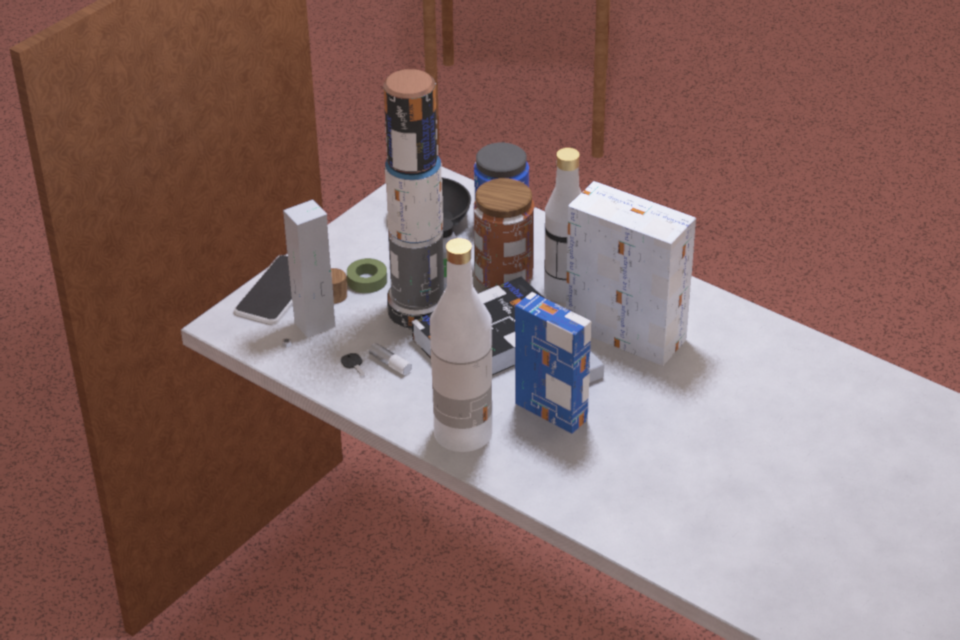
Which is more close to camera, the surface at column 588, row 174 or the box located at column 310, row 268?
box located at column 310, row 268

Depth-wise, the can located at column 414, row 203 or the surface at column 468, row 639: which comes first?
can located at column 414, row 203

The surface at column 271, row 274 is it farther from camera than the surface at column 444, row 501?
No

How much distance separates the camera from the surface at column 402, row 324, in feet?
8.4

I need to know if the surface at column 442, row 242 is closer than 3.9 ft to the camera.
No

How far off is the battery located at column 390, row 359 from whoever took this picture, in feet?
8.2

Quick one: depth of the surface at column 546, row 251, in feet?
8.5

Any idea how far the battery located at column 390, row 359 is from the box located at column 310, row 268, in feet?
0.5

